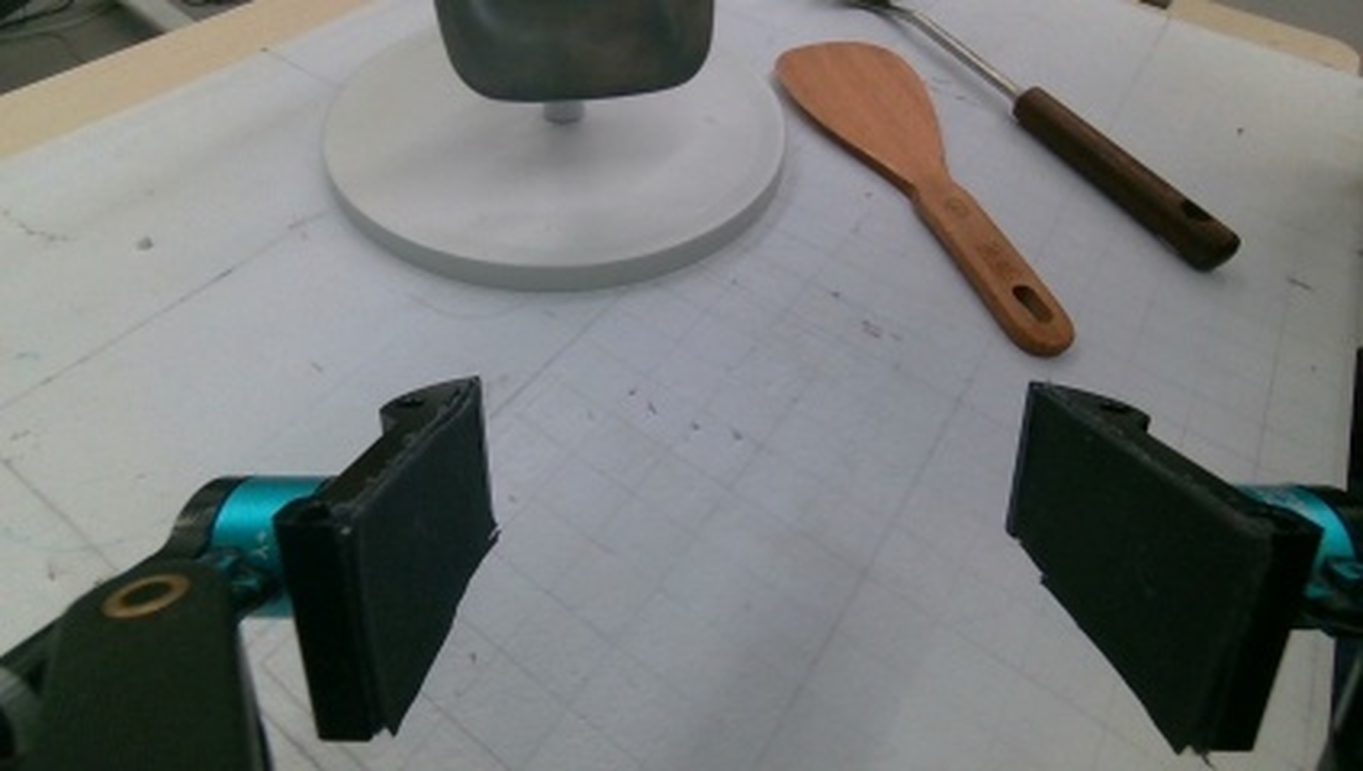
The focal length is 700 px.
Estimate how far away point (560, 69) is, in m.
0.24
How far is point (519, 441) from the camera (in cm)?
22.6
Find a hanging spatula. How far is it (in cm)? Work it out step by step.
Location: (573, 46)
Endpoints: (451, 61), (705, 61)
Apparent size = 705 - 451 = 254 px
Real size: about 8.8 cm
Distance = focal length * real size / apparent size = 700 * 8.8 / 254 = 24.3 cm
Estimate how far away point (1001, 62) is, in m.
0.40
